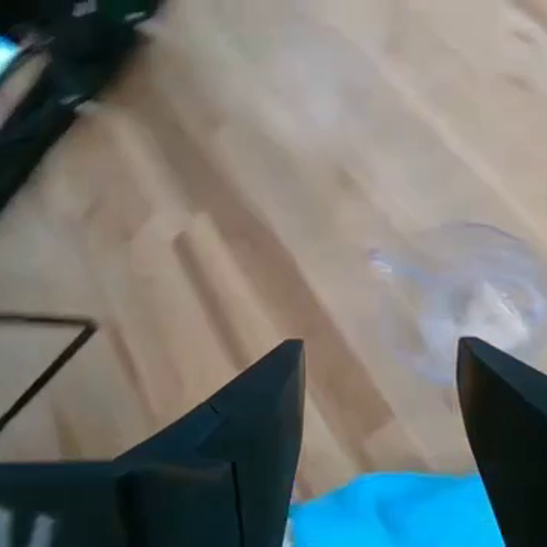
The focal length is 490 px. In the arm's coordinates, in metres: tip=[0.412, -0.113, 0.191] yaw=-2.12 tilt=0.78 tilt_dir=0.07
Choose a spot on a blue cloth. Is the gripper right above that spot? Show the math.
Blue cloth: pixel (397, 509)
Going straight down, the gripper lands at: (536, 385)
Gap right in the image ≈ -0.066 m
Gap up in the image ≈ -0.063 m
Image right, in the arm's axes = (cos(yaw), sin(yaw)) = (cos(-2.12), sin(-2.12)) = (-0.522, -0.853)
Image up, in the arm's axes = (-sin(yaw), cos(yaw)) = (0.853, -0.522)
Move = gap right · image right + gap up · image up = -0.066 · (-0.522, -0.853) + (-0.063) · (0.853, -0.522) = (-0.019, 0.089) m
Goal = tip + move = (0.412, -0.113) + (-0.019, 0.089) = (0.393, -0.024) m
Distance to move = √((-0.019)² + 0.089²) = 0.091 m
Lined up (within 0.02 m)? 0.091 ≥ 0.02, so no
